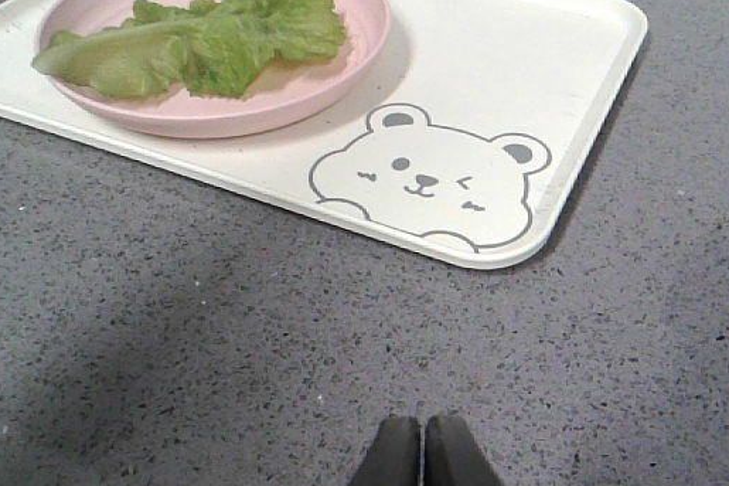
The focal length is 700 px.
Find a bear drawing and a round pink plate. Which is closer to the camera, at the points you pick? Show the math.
Bear drawing: at (445, 184), depth ~ 34.8 cm
Round pink plate: at (288, 95), depth ~ 39.5 cm
Comparison: 34.8 < 39.5
Answer: bear drawing
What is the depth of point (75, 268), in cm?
31.2
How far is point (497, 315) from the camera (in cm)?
29.3
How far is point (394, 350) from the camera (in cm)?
28.0
